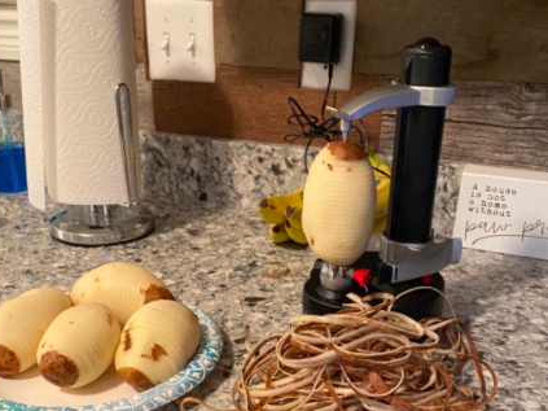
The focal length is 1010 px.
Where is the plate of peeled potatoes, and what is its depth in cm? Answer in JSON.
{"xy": [84, 353], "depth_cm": 94.2}
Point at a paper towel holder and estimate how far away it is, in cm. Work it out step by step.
Pixel: (104, 214)
Endpoints: (93, 245), (128, 88)
Span in the image = √((128 − 93)² + (245 − 88)²) = 161 px
Physical span ≈ 21.9 cm
Distance from the camera = focal length × physical span / span in the image = 1010 × 21.9 / 161 = 137.4 cm
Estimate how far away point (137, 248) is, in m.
1.34
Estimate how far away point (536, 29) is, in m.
1.19
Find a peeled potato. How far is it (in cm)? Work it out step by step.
Pixel: (340, 204)
Endpoints: (337, 265), (342, 141)
Span in the image = √((342 − 337)² + (265 − 141)²) = 124 px
Physical span ≈ 12.1 cm
Distance from the camera = focal length × physical span / span in the image = 1010 × 12.1 / 124 = 98.6 cm
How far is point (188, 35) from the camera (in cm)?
142.1
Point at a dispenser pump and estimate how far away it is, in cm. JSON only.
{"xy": [3, 138], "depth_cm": 156.8}
